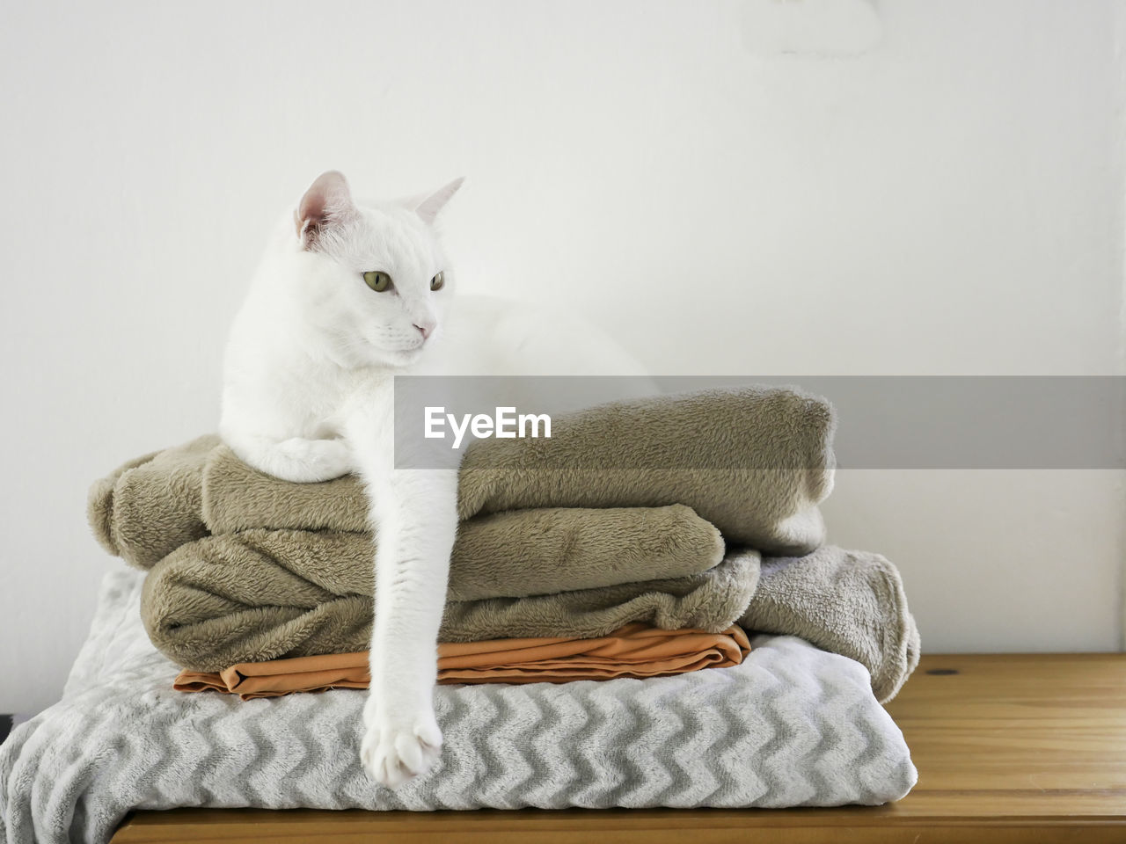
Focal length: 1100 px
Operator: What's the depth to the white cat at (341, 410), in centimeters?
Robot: Roughly 71.9 centimeters
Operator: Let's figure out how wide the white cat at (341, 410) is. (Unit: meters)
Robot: Roughly 0.269 meters
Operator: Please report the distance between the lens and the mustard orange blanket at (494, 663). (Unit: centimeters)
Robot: Roughly 67.8 centimeters
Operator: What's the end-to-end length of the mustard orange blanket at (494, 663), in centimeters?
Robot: Roughly 35.3 centimeters
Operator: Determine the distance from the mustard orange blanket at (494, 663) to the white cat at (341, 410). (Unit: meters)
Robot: Roughly 0.192 meters
